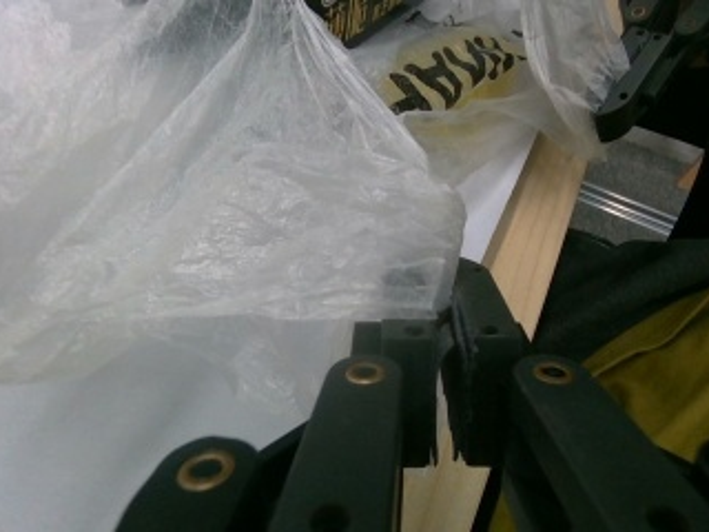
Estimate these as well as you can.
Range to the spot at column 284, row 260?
Approximately 9.9 centimeters
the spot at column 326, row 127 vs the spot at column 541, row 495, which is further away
The spot at column 326, row 127
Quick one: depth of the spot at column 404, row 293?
Approximately 9.4 centimeters
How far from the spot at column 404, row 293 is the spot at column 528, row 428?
Approximately 3.8 centimeters
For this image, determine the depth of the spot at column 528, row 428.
Approximately 6.2 centimeters
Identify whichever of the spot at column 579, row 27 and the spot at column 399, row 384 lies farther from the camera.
The spot at column 579, row 27
